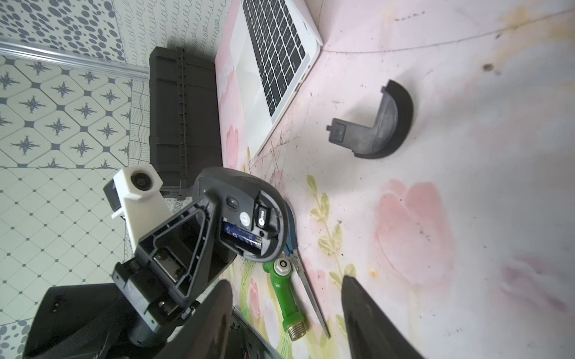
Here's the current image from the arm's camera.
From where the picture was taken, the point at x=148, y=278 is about 16.8 centimeters away.
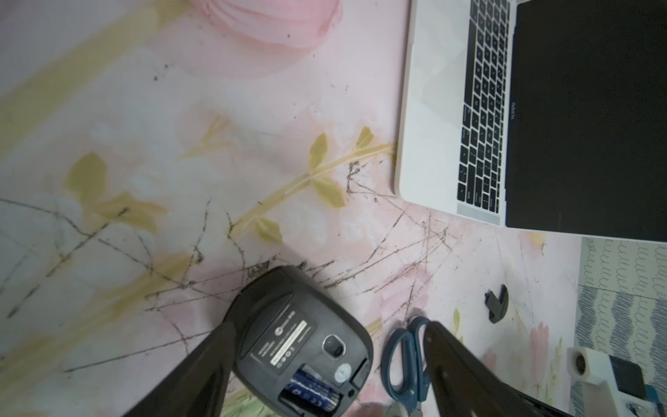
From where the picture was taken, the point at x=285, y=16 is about 14.9 centimeters away.
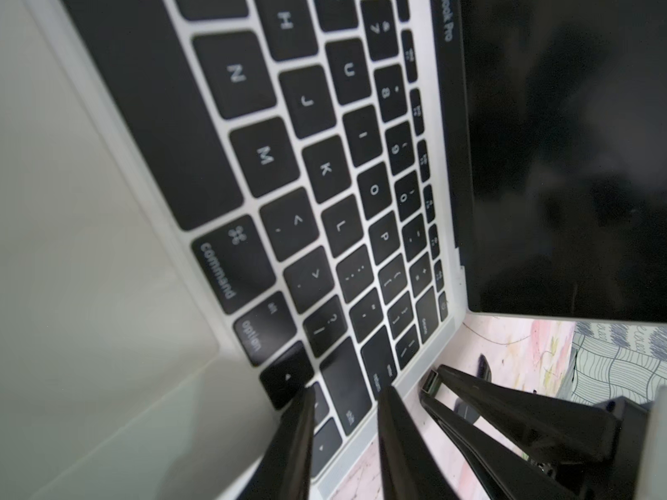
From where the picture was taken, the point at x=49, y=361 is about 5.6 centimeters away.
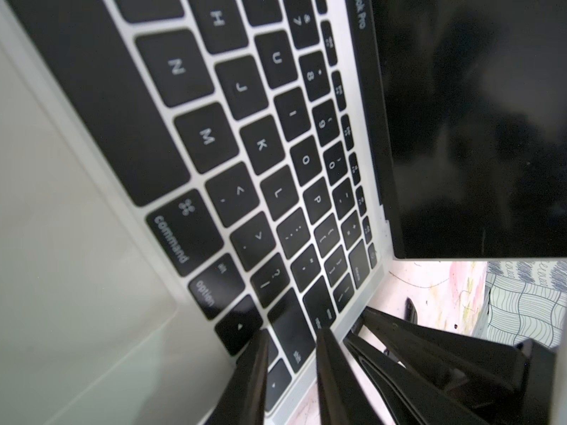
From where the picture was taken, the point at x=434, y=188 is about 13.9 centimeters away.
